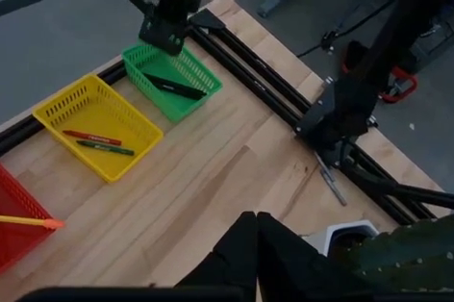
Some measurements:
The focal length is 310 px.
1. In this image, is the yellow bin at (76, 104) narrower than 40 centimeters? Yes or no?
yes
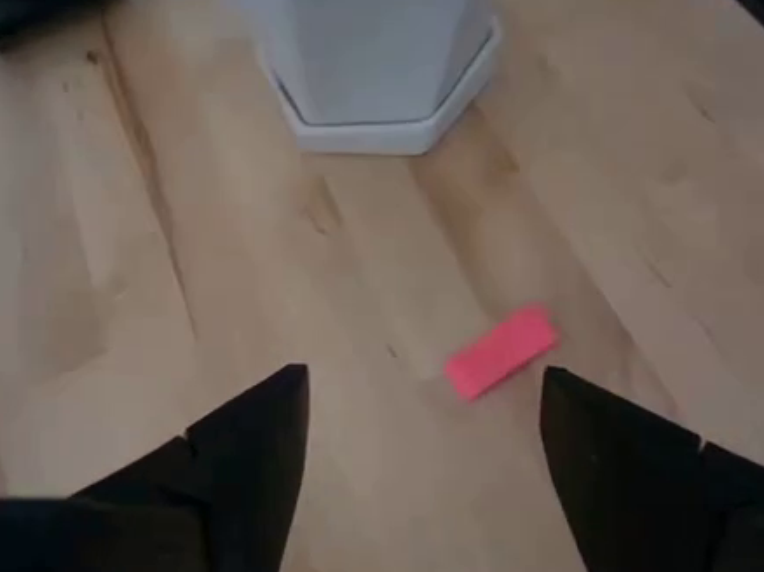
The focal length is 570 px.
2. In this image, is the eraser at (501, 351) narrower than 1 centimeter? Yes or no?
no
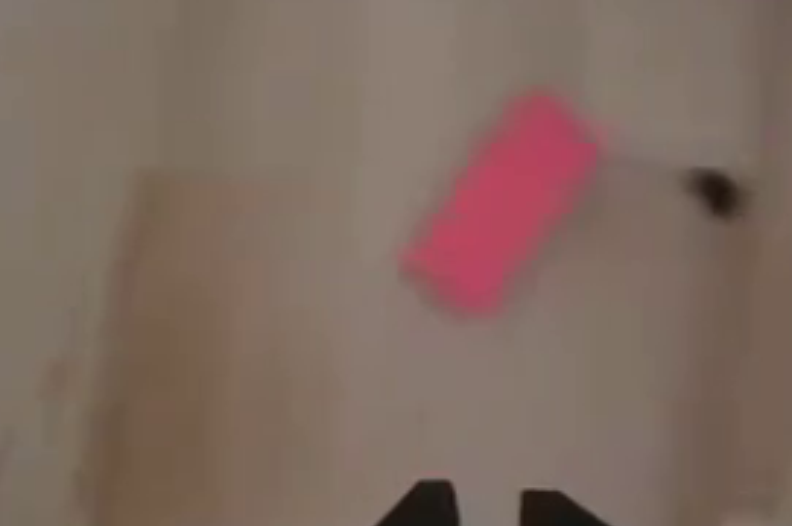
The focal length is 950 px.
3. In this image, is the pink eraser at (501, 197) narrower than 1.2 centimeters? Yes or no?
no
